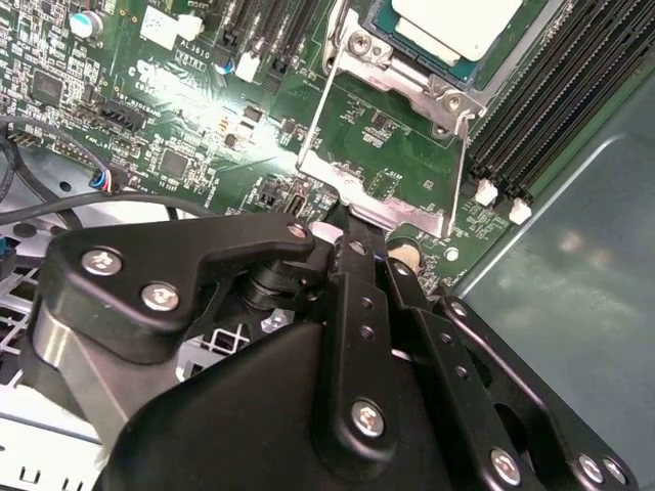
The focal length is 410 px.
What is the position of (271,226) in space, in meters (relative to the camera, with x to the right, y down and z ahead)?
(-0.014, -0.005, 0.109)

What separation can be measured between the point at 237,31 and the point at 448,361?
13.9 cm

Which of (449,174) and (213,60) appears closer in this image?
(213,60)

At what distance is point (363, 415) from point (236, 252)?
47mm

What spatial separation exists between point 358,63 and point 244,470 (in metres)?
0.152

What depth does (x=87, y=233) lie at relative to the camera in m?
0.073

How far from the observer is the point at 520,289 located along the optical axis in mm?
193

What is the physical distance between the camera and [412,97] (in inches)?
6.69

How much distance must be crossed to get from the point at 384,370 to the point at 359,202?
0.297ft

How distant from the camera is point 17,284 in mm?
197

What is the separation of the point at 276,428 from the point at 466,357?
0.160ft

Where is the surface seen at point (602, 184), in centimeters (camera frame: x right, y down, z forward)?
(11.8, -2.5, 17.1)

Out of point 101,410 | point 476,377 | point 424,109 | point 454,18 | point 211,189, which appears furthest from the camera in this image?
point 211,189

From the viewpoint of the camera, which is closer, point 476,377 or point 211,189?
point 476,377

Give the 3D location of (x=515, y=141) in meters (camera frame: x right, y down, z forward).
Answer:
(0.085, -0.045, 0.180)

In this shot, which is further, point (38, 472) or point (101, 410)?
point (38, 472)

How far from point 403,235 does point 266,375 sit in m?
0.154

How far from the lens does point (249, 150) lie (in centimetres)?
18.7

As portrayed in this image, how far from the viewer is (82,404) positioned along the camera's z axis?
66 millimetres

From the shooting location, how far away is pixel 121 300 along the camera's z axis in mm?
64

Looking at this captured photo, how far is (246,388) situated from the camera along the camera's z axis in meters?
0.065

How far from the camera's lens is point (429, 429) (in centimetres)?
7.5

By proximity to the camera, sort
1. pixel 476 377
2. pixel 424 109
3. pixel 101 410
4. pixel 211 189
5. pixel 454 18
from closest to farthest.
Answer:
pixel 101 410, pixel 476 377, pixel 454 18, pixel 424 109, pixel 211 189
